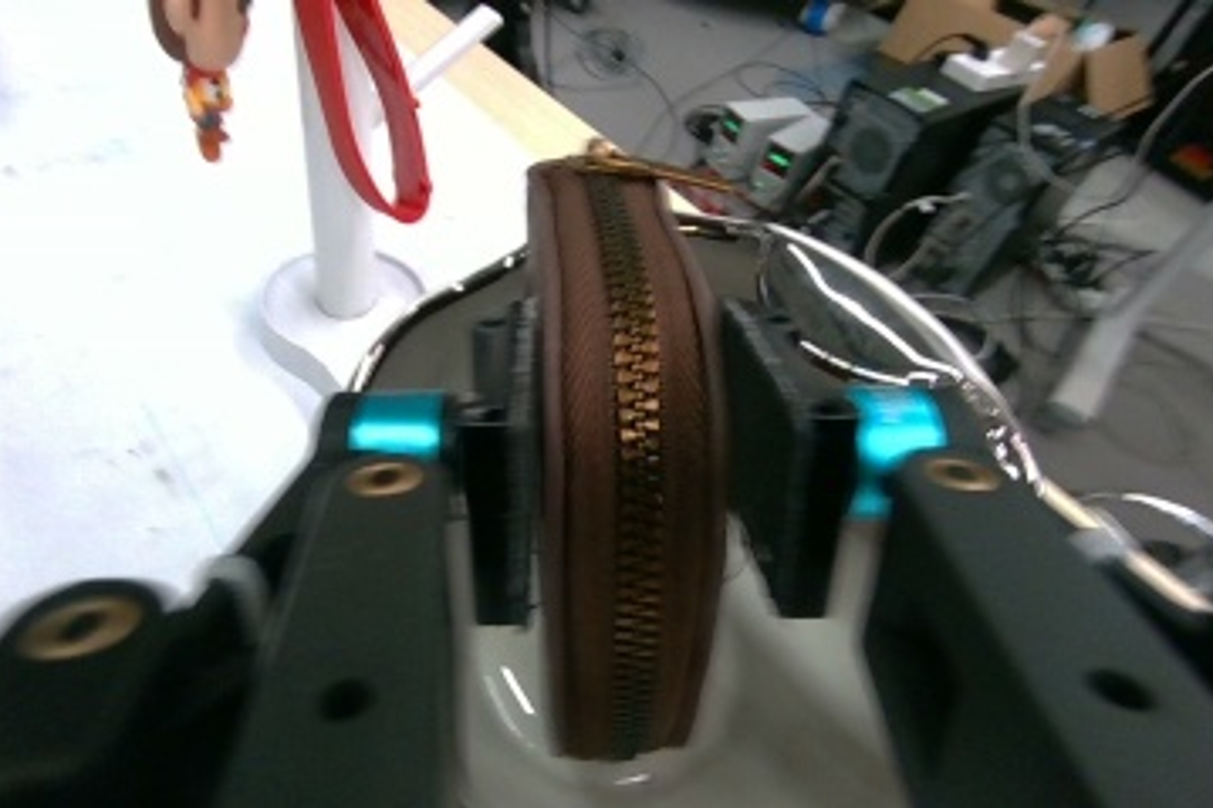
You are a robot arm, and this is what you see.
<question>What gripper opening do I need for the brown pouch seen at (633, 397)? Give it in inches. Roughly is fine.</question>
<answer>1</answer>
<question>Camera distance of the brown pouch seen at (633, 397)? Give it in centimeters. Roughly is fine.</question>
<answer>10</answer>
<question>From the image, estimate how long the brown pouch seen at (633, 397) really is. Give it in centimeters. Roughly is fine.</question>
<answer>11</answer>
